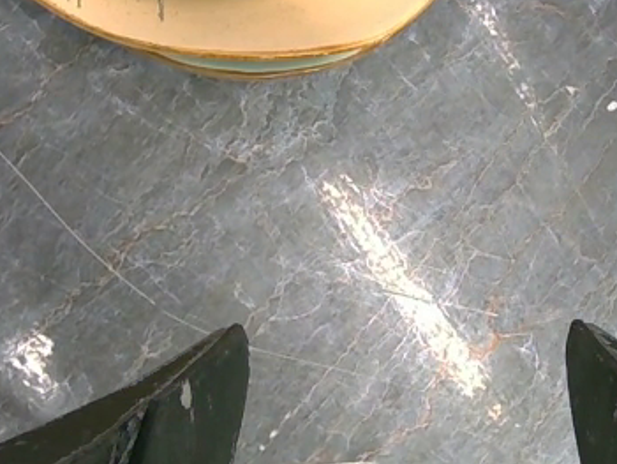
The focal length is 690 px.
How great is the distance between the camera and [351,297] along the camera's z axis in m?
0.301

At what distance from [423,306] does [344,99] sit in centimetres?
9.8

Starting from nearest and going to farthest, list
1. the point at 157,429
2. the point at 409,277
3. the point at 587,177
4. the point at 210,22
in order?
1. the point at 157,429
2. the point at 210,22
3. the point at 409,277
4. the point at 587,177

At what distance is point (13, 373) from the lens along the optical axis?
0.876 ft

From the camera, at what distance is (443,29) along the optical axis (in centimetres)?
30.7

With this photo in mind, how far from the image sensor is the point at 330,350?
299mm

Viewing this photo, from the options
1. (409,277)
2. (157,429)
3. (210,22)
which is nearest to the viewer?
(157,429)

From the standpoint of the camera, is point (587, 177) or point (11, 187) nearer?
point (11, 187)

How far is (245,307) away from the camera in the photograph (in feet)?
0.947

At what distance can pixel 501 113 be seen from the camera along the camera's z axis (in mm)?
317

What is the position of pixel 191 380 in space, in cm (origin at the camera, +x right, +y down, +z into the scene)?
(-1.9, 2.4, 11.7)

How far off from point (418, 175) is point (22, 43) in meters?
0.161

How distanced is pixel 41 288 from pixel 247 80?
107mm

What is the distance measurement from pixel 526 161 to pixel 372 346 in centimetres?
11.5

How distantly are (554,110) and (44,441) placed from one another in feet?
0.955

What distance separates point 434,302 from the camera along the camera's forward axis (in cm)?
31.2

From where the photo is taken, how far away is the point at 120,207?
0.900 ft

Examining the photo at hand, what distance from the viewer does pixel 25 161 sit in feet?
0.870

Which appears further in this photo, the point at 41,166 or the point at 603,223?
the point at 603,223

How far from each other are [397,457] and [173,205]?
5.88 inches

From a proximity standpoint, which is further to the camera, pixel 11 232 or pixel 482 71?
pixel 482 71

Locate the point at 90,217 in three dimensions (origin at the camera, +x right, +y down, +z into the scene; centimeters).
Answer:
(-8.0, -0.5, 27.2)

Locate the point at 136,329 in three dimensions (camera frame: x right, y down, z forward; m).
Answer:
(-0.065, 0.038, 0.278)
